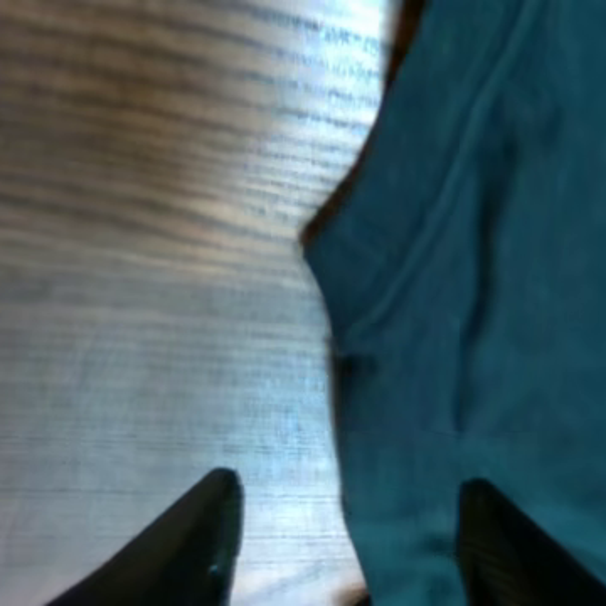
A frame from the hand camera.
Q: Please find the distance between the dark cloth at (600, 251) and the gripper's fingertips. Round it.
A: Approx. 4 inches.
